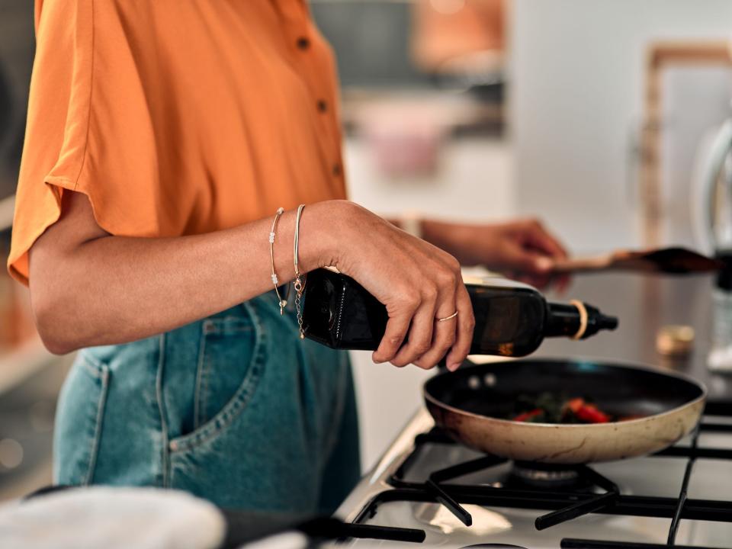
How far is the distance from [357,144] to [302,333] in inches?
127

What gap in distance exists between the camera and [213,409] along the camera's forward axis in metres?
1.02

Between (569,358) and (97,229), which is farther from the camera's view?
(569,358)

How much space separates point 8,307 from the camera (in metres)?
2.78

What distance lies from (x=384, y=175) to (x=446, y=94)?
2357mm

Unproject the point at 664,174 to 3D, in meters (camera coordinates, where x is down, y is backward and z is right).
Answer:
(-0.31, -2.89, 0.93)

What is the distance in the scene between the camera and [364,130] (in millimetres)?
4031

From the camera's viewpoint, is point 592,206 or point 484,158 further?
point 484,158

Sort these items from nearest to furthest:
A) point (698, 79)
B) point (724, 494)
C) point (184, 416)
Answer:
point (724, 494) → point (184, 416) → point (698, 79)

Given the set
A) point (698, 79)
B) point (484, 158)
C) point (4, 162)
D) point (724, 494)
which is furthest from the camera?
point (484, 158)

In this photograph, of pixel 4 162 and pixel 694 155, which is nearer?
pixel 4 162

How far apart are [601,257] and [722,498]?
1.57 feet

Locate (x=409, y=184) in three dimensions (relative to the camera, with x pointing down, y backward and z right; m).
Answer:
(-0.37, -3.84, 0.18)

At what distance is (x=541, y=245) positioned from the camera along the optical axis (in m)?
1.39

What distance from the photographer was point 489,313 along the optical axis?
2.61 feet

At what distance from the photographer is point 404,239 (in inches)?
30.1

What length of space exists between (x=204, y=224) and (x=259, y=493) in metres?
0.31

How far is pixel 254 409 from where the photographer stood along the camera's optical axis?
3.40 feet

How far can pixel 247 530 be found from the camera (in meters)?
0.49

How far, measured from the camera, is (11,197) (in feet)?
8.22

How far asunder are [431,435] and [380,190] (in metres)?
2.92

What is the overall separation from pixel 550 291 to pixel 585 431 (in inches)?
28.2

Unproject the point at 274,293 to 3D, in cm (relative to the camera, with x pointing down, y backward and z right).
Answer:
(2, -106, -10)
